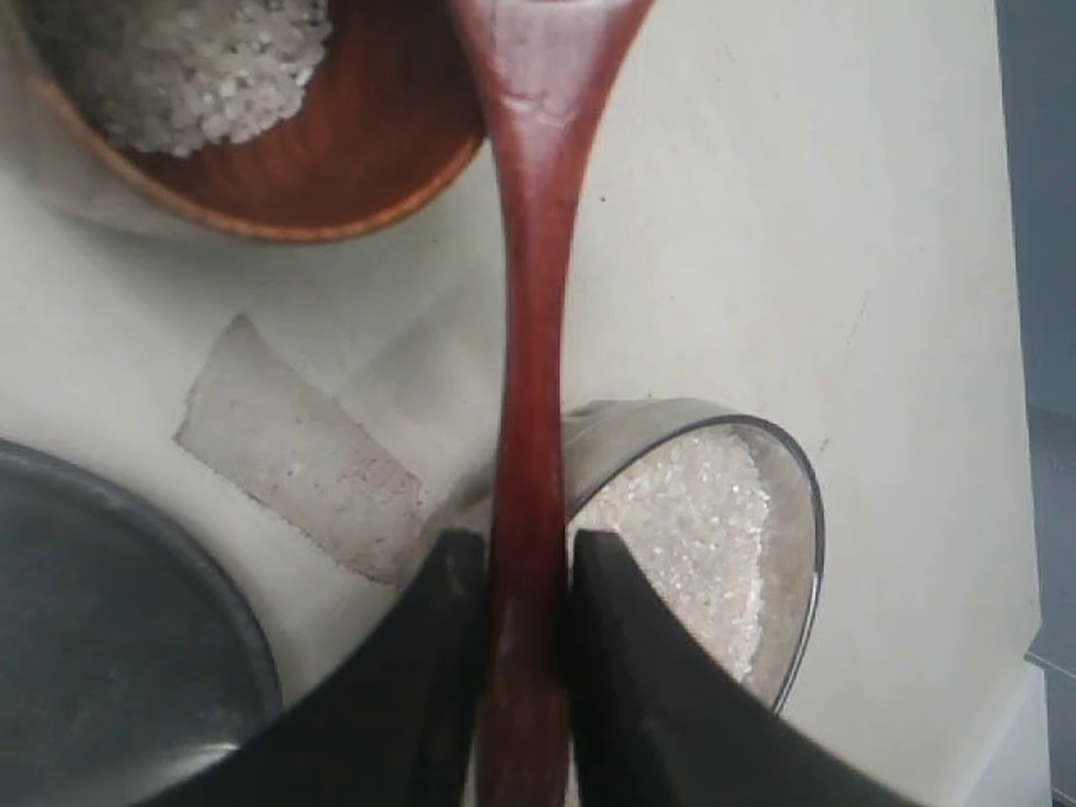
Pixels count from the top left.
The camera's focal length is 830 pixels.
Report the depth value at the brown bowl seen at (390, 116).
13.6 cm

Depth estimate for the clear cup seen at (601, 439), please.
18.7 cm

